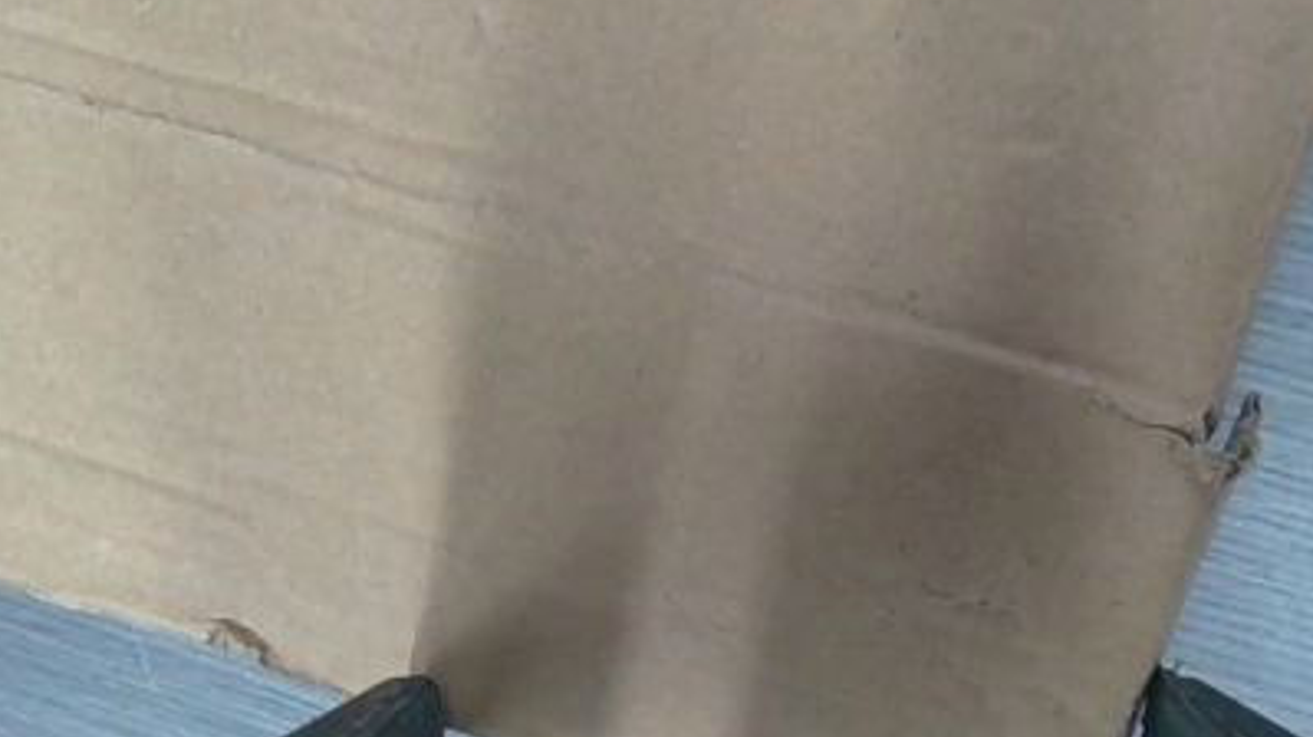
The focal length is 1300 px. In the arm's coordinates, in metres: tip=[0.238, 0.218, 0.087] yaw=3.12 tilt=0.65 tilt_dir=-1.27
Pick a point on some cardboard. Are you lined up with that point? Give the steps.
Cardboard: pixel (613, 231)
Spot straight below the gripper: (779, 696)
Gap right in the image ~ -0.014 m
Gap up in the image ~ 0.052 m
Image right, in the arm's axes = (cos(yaw), sin(yaw)) = (cos(3.12), sin(3.12)) = (-1.000, 0.022)
Image up, in the arm's axes = (-sin(yaw), cos(yaw)) = (-0.022, -1.000)
Move = gap right * image right + gap up * image up = -0.014 * (-1.000, 0.022) + 0.052 * (-0.022, -1.000) = (0.013, -0.052) m
Goal = tip + move = (0.238, 0.218) + (0.013, -0.052) = (0.251, 0.166) m
Length of the move = sqrt(0.013**2 + (-0.052)**2) = 0.054 m
Lined up (within 0.02 m)? 0.054 >= 0.02, so no
